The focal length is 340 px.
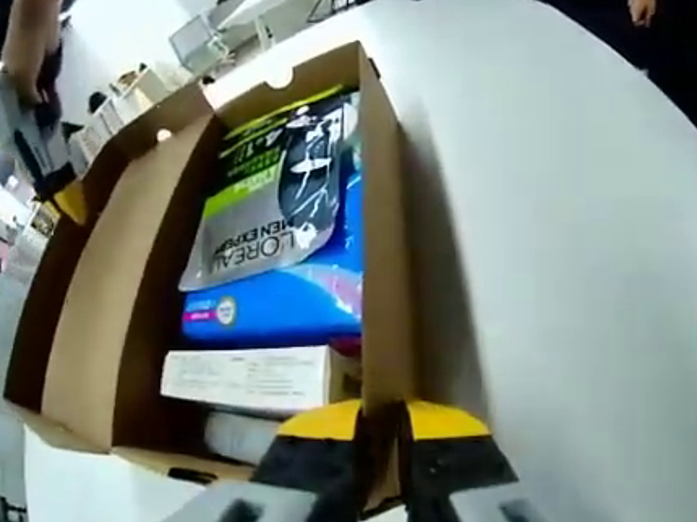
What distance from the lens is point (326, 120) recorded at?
23.1 cm

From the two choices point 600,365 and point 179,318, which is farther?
point 179,318

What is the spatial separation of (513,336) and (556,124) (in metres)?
0.177

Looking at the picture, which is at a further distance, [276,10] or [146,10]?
[146,10]

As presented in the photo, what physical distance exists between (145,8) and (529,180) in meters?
5.321

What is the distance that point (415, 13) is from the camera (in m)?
0.439

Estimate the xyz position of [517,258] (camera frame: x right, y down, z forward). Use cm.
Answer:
(10.1, -0.1, 18.7)

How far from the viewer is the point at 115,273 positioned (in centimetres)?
21.6

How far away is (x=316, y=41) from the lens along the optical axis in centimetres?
53.7

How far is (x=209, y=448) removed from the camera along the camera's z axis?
17.9 centimetres

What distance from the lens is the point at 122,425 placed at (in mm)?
152

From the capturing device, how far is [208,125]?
283 millimetres

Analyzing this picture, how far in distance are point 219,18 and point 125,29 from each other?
1433mm

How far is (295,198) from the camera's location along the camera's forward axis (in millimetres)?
200

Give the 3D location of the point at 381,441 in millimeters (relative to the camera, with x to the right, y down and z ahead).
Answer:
(10, 62, 105)

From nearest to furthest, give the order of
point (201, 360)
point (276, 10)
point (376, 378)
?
point (376, 378)
point (201, 360)
point (276, 10)

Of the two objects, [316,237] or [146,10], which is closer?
[316,237]

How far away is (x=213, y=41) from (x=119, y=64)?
92.77 inches

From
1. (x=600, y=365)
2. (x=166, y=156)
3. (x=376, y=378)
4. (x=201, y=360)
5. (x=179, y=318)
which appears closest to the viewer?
(x=376, y=378)

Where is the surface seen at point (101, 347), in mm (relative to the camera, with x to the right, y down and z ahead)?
(-167, 58, 180)

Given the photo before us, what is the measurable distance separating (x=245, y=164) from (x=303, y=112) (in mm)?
61

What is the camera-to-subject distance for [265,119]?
10.83 inches

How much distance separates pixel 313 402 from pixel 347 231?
0.292 ft
